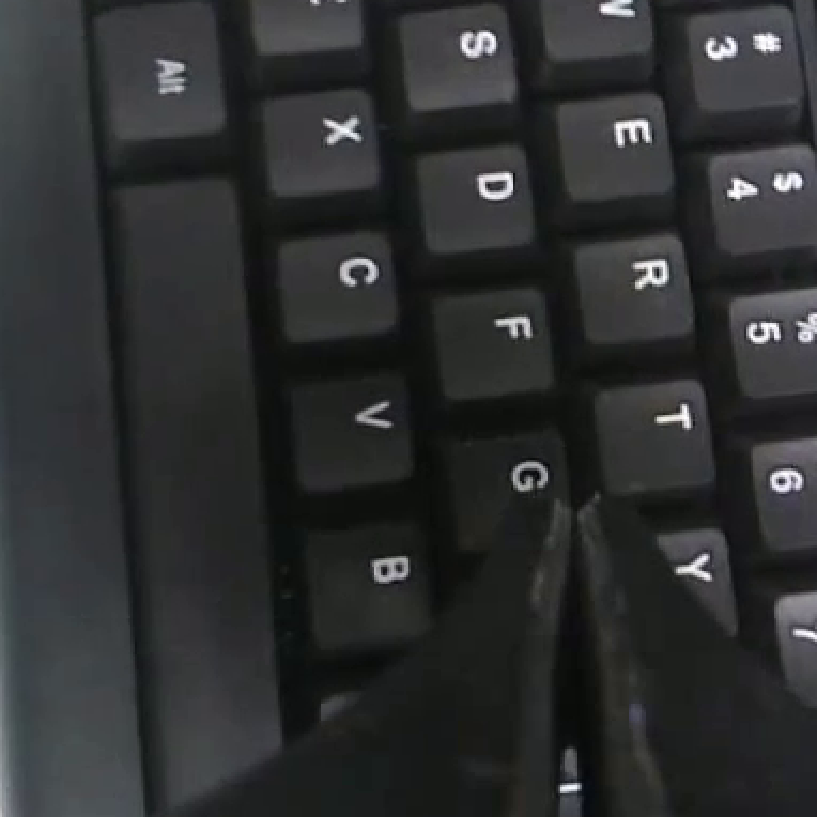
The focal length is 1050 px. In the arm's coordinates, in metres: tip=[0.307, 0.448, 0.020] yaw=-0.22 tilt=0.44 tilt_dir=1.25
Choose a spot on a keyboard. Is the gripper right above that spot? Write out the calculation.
Keyboard: at (499, 187)
Spot straight below the gripper: (565, 612)
Offset right in the picture: about -0.009 m
Offset up in the picture: about 0.054 m
Picture right, in the arm's axes = (cos(yaw), sin(yaw)) = (cos(-0.22), sin(-0.22)) = (0.976, -0.218)
Picture up, in the arm's axes = (-sin(yaw), cos(yaw)) = (0.218, 0.976)
Move = offset right * picture right + offset up * picture up = -0.009 * (0.976, -0.218) + 0.054 * (0.218, 0.976) = (0.003, 0.055) m
New position = tip + move = (0.307, 0.448) + (0.003, 0.055) = (0.310, 0.503) m
Length of the move = sqrt(0.003^2 + 0.055^2) = 0.055 m
Lined up (within 0.02 m)? 0.055 >= 0.02, so no
